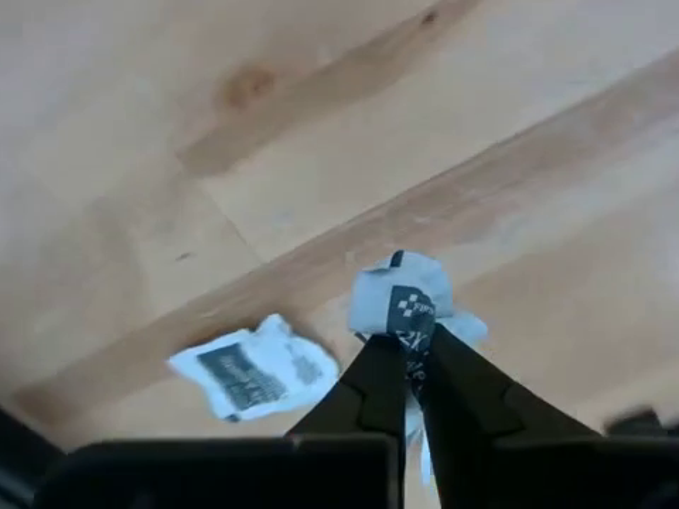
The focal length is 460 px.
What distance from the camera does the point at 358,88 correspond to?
135 millimetres

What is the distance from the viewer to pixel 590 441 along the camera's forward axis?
0.035m

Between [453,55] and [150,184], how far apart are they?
0.328 ft

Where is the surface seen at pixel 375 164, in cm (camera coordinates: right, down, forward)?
(1.2, -2.9, 14.7)

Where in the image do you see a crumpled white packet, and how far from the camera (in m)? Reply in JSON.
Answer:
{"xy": [396, 306], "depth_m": 0.096}

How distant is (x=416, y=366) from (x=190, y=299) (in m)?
0.105

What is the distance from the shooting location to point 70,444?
0.200m

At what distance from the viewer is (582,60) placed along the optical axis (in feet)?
0.438

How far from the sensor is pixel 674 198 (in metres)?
0.157

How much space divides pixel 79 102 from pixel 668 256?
209 mm

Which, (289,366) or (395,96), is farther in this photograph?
(289,366)

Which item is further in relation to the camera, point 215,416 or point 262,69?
point 215,416

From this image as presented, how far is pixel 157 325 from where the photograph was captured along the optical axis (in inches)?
6.80

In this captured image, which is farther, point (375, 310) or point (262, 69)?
point (262, 69)

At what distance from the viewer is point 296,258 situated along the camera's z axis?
0.534 ft

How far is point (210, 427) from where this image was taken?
20.1 cm

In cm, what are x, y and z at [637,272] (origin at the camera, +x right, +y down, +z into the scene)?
(11.7, 0.7, 17.2)

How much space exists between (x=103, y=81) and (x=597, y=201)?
162 millimetres
